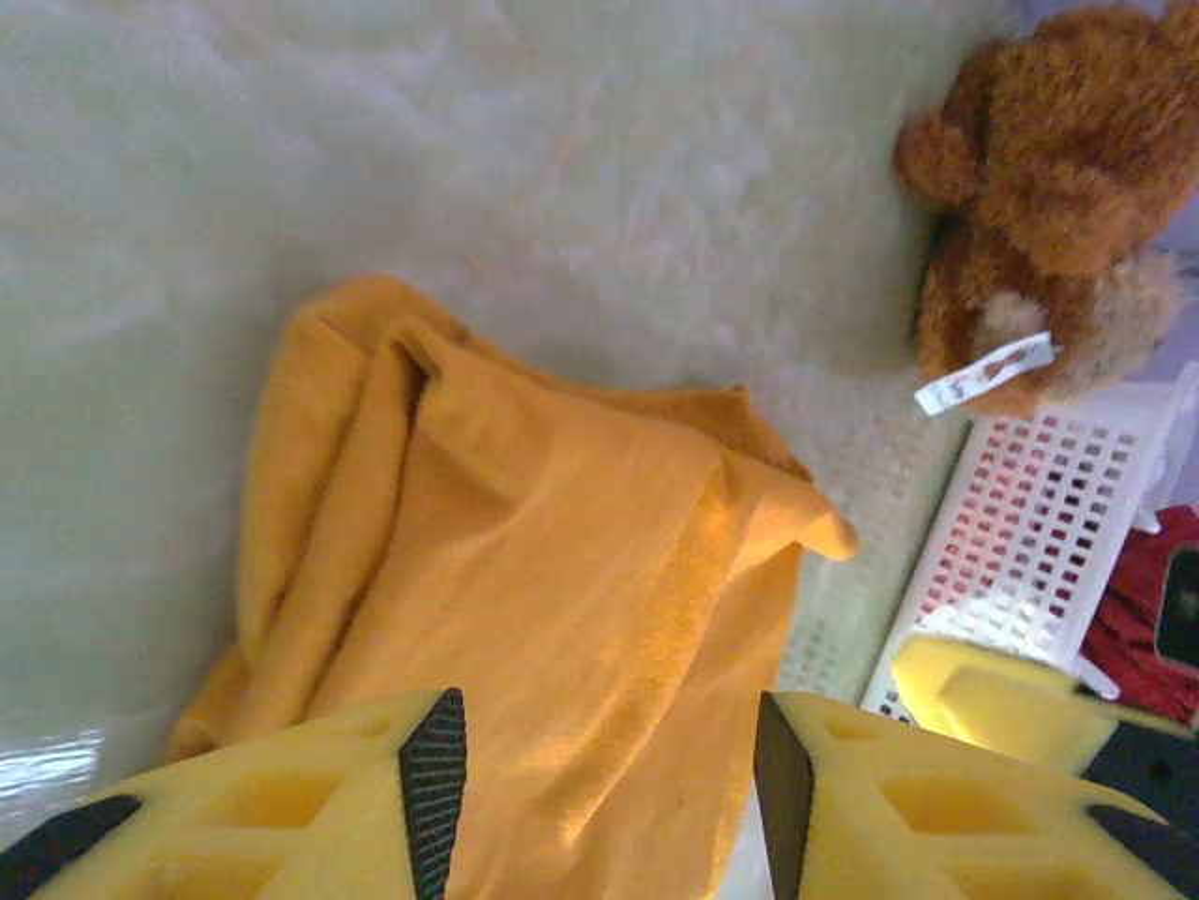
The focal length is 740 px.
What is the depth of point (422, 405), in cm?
13.0
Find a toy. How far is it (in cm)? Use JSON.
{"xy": [1050, 188], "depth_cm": 28.2}
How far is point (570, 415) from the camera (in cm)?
15.3
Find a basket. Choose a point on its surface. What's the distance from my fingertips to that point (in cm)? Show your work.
Where the fingertips would meet: at (607, 680), depth ≈ 9.5 cm
Basket: at (1050, 527), depth ≈ 42.8 cm
Ahead = object depth − fingertip depth = 42.8 − 9.5 = 33.3 cm
Right of the fingertips ≈ 26.3 cm
Down from the fingertips ≈ 1.6 cm
Total distance = √(ahead² + right² + down²) = √(33.3² + 26.3² + 1.6²) = 42.5 cm
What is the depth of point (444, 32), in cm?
14.6
